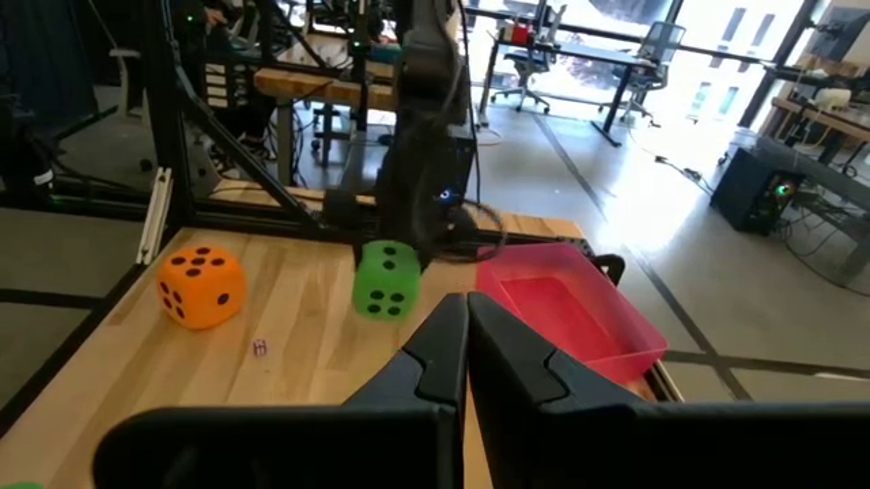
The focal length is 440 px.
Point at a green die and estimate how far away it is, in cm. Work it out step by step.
Pixel: (388, 270)
Edge pixels: (382, 318), (392, 241)
Size in pixels = sqrt((392 - 382)**2 + (318 - 241)**2) = 78 px
Physical size ~ 9.9 cm
Depth = focal length * physical size / size in pixels = 440 * 9.9 / 78 = 55.8 cm
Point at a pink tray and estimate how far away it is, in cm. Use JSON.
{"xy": [538, 279], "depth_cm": 78.4}
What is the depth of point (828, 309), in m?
2.428
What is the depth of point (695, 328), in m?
2.112
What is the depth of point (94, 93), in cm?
295.9
